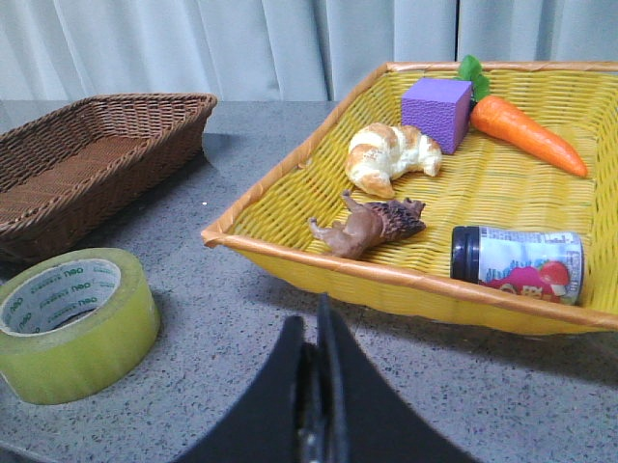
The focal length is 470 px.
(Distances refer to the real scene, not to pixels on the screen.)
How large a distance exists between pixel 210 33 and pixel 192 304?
1.782 feet

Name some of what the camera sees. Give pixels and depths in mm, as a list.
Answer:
- small jar (516, 262): 306 mm
- tape (92, 347): 302 mm
- purple cube (436, 115): 497 mm
- carrot (525, 132): 482 mm
- croissant (386, 153): 467 mm
- toy animal (373, 223): 380 mm

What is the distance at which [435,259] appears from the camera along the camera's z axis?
1.251 ft

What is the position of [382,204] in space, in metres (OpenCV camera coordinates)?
(0.064, -0.014, 0.394)

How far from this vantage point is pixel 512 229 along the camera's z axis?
15.89 inches

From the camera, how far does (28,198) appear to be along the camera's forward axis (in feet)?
1.83

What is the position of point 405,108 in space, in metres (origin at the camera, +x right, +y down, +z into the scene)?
(0.106, -0.120, 0.511)

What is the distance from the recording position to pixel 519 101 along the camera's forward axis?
21.57 inches

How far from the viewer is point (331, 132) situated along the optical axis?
0.50 meters

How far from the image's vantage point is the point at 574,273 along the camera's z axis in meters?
0.30

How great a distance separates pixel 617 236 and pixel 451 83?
252 millimetres

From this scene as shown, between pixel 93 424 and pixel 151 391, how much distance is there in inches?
1.48

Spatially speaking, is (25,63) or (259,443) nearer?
(259,443)

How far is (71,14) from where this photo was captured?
2.803 ft

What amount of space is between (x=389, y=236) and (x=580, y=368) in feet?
0.52

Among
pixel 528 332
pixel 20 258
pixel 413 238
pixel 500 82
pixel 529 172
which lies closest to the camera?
pixel 528 332

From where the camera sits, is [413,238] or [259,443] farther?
[413,238]

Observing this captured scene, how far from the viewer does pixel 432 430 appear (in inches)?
2.66
